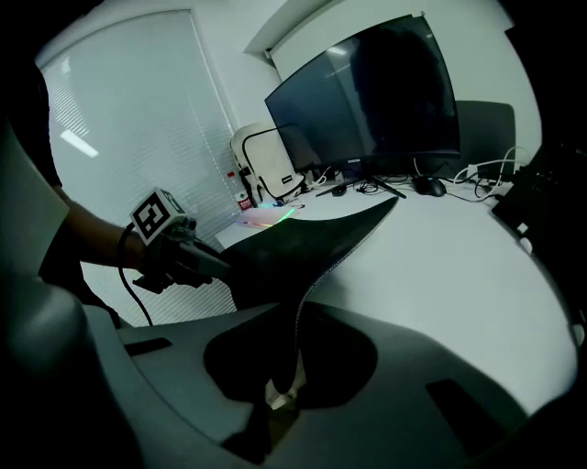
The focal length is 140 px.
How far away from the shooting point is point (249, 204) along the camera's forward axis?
0.671 metres

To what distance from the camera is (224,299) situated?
712 millimetres

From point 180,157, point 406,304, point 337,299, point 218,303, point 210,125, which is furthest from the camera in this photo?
point 218,303

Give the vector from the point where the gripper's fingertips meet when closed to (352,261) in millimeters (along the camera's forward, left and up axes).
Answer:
(110, -104, 5)

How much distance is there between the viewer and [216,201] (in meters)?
0.651

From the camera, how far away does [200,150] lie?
0.550 metres

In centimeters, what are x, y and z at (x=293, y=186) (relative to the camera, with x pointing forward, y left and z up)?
(62.7, 0.5, 21.6)

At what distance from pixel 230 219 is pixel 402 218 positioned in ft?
2.421

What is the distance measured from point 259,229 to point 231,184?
14.66 inches

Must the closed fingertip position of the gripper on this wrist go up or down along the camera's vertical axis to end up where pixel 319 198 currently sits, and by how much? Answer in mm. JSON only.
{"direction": "up", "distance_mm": 188}

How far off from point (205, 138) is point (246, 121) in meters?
0.248

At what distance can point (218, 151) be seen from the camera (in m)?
0.610

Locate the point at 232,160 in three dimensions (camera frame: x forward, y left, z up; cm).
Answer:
(66.9, 33.6, 39.2)

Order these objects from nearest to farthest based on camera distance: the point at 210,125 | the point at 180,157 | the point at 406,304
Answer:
the point at 406,304, the point at 180,157, the point at 210,125

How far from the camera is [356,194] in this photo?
442 mm

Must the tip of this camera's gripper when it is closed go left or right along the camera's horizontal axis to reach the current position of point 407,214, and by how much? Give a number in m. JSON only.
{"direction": "right", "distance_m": 0.261}

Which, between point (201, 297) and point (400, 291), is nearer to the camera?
point (400, 291)

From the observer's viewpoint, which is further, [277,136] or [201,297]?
[201,297]

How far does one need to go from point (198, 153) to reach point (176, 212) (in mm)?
595

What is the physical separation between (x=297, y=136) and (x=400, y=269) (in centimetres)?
57.0

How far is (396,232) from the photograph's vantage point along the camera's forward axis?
0.230 m

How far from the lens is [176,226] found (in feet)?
0.608

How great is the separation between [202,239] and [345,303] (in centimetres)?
70.3

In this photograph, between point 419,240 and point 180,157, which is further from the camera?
point 180,157

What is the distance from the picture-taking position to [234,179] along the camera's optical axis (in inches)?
24.60

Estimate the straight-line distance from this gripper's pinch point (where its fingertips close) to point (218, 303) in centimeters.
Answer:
81.0

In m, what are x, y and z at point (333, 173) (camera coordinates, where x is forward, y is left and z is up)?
(0.610, -0.185, 0.278)
